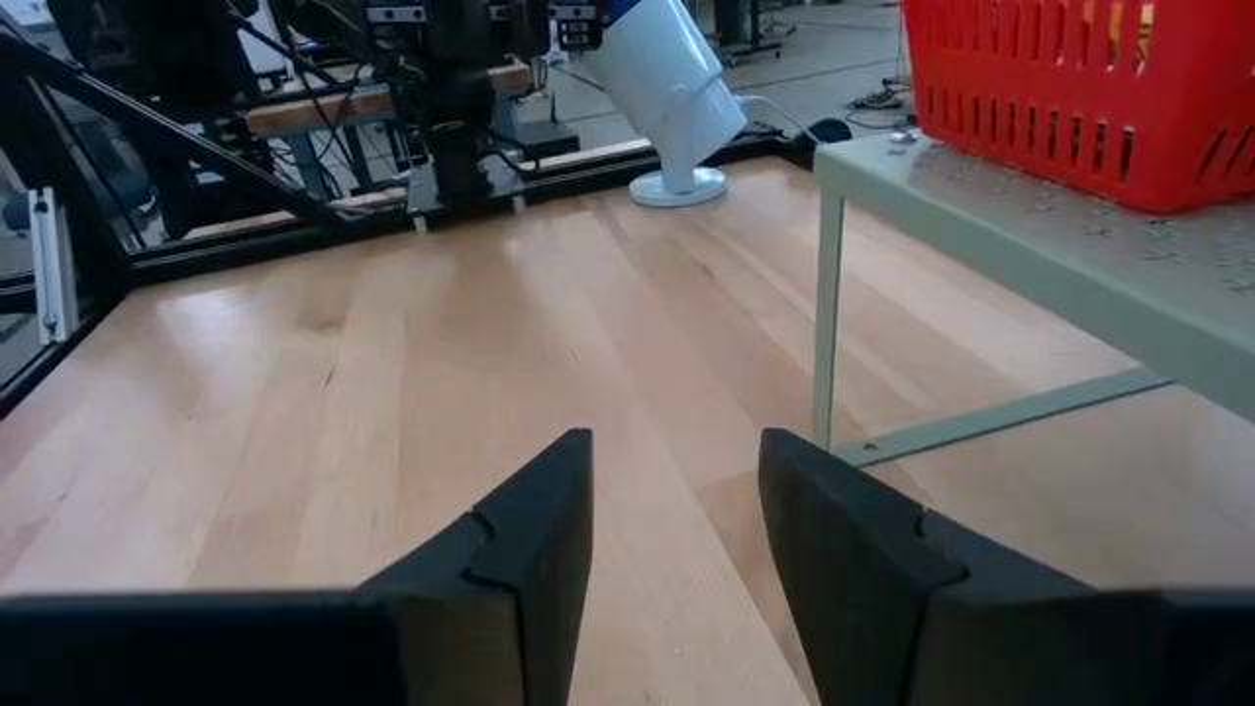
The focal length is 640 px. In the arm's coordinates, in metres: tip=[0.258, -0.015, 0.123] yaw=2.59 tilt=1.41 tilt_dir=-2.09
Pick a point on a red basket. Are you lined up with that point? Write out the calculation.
Red basket: pixel (1112, 108)
Where the gripper would land, going straight down: below the image
Error right in the image ≈ 0.107 m
Error up in the image ≈ 0.070 m
Image right, in the arm's axes = (cos(yaw), sin(yaw)) = (cos(2.59), sin(2.59)) = (-0.852, 0.524)
Image up, in the arm's axes = (-sin(yaw), cos(yaw)) = (-0.524, -0.852)
Move = error right × image right + error up × image up = 0.107 × (-0.852, 0.524) + 0.070 × (-0.524, -0.852) = (-0.128, -0.004) m
Target = tip + move = (0.258, -0.015) + (-0.128, -0.004) = (0.130, -0.019) m
Distance to move = √((-0.128)² + (-0.004)²) = 0.128 m
Lined up (within 0.02 m)? 0.128 ≥ 0.02, so no
